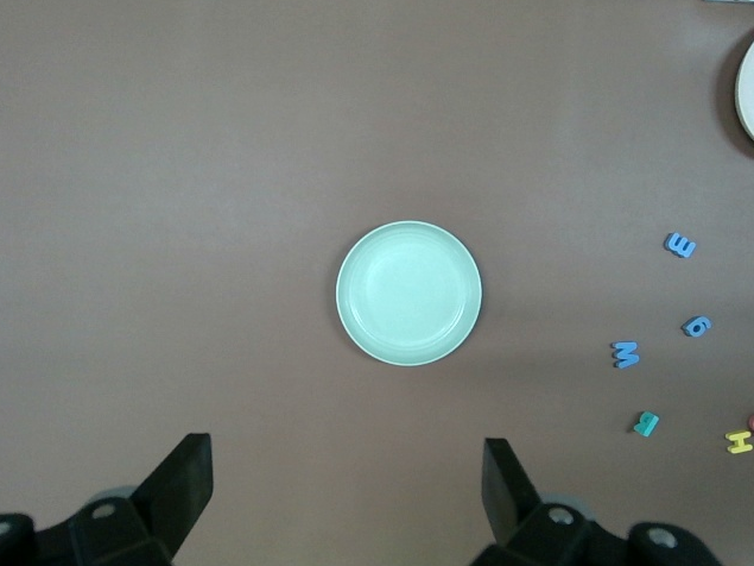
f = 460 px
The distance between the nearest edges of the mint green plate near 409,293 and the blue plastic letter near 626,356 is 20.9 centimeters.
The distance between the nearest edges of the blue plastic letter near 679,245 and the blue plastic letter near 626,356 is 13.9 centimeters.
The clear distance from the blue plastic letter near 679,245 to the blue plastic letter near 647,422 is 23.0 centimeters.
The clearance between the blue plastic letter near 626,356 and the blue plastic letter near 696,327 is 7.3 centimeters.
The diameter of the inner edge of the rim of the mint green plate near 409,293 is 18.9 centimeters.
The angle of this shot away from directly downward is 4 degrees.
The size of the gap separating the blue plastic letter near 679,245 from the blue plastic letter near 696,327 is 8.8 centimeters.
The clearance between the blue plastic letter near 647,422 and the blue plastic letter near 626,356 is 7.3 centimeters.
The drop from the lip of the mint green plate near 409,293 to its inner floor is 2.1 centimeters.
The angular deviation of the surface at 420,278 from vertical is 90 degrees.
